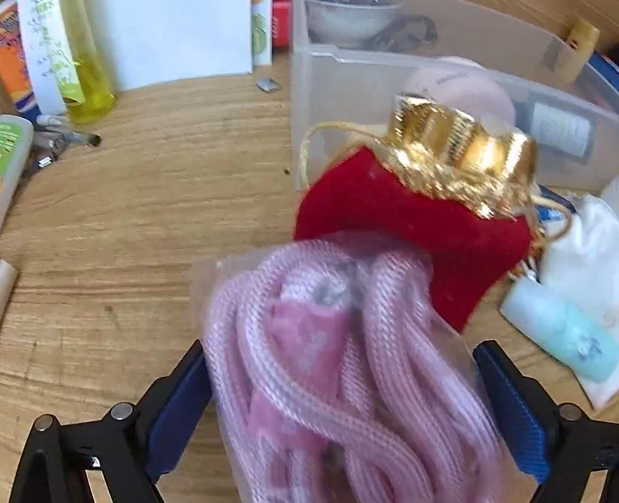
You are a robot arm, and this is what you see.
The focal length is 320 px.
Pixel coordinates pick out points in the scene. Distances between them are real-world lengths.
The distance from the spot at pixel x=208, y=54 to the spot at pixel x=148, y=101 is 57 millimetres.
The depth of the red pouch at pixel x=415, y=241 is 84 millimetres.
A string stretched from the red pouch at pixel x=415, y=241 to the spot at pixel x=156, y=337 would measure 105 millimetres.
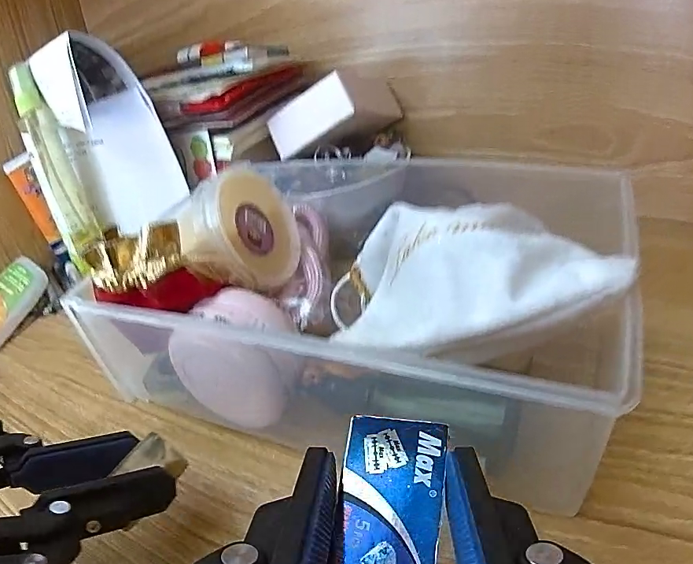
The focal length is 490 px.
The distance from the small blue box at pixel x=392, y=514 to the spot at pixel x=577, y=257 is 103 millimetres.
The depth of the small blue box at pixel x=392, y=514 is 104 millimetres.
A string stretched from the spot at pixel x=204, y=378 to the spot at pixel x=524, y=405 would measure 133 millimetres.
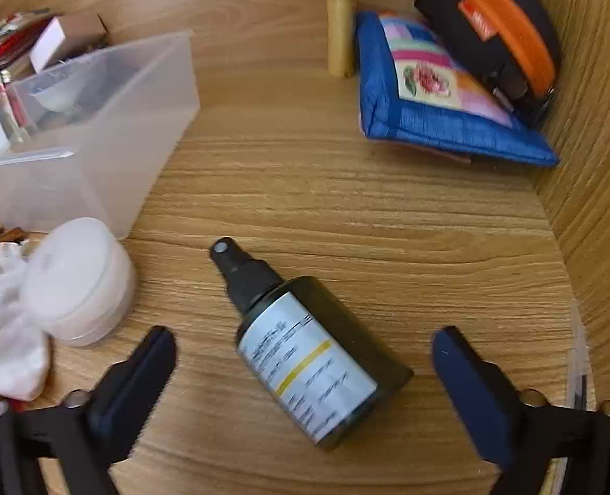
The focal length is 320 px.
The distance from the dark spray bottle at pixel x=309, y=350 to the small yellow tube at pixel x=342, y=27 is 253 millimetres.
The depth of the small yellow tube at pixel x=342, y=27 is 226 millimetres.
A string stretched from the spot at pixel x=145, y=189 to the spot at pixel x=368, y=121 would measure 138 millimetres.
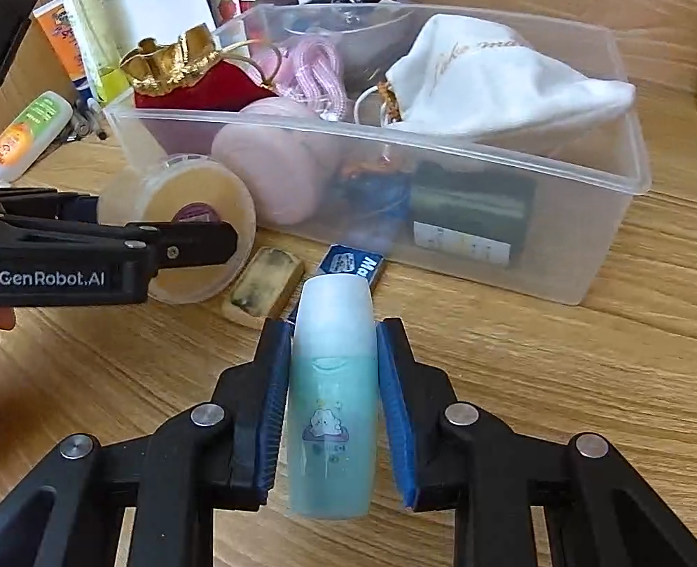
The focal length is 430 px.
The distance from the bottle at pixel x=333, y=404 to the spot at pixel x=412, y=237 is 92 millimetres.
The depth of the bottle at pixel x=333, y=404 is 103 millimetres.
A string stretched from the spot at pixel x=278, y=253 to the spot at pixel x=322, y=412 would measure 108 millimetres.
